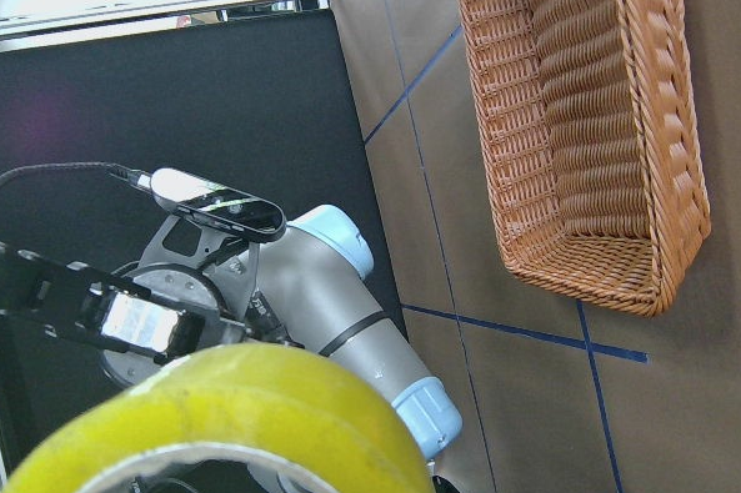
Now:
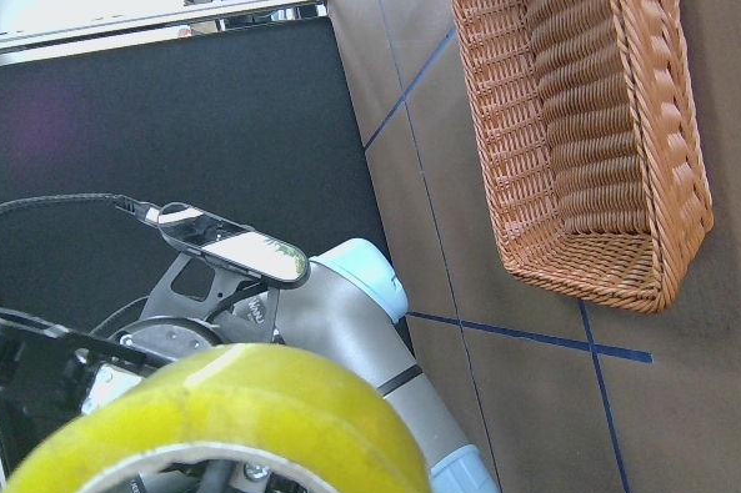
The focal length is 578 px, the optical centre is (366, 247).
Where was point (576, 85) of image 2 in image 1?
[580, 91]
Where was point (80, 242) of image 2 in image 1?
[80, 230]
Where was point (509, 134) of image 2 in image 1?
[512, 136]
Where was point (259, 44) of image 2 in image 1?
[261, 35]
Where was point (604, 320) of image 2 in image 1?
[602, 321]
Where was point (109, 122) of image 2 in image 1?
[110, 111]
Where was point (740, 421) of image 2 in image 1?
[730, 420]
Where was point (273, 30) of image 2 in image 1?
[274, 21]
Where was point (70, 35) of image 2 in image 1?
[73, 23]
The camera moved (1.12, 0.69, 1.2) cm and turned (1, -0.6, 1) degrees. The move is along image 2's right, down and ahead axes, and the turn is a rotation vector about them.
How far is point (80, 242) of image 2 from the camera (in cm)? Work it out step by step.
In image 1: (80, 230)
Lens distortion: small
With the camera's turn undone = (80, 230) rotated by (-1, 0.6, -1) degrees = (87, 245)
Shift in x = 87 - 80 = 7 px, too small to triangulate
Estimated depth ≈ 128.2 cm
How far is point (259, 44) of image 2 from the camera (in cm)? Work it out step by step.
In image 1: (261, 35)
Lens distortion: small
With the camera's turn undone = (261, 35) rotated by (-1, 0.6, -1) degrees = (264, 49)
Shift in x = 264 - 259 = 5 px, too small to triangulate
Estimated depth ≈ 138.0 cm
